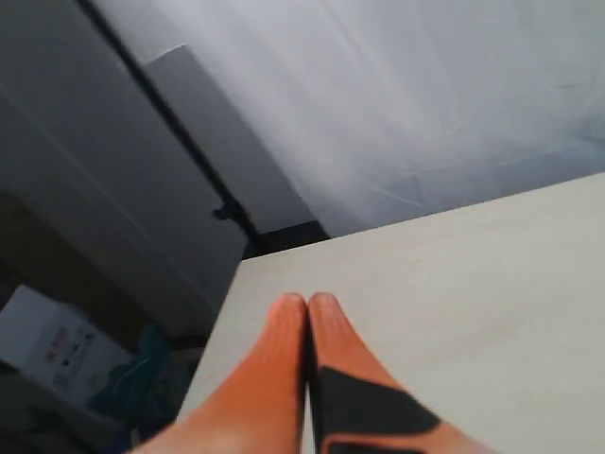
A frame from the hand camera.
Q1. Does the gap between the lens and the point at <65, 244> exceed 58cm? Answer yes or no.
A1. yes

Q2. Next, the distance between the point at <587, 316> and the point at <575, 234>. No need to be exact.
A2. approx. 12cm

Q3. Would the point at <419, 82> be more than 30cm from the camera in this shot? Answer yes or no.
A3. yes

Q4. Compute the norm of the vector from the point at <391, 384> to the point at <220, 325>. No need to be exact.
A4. approx. 66cm

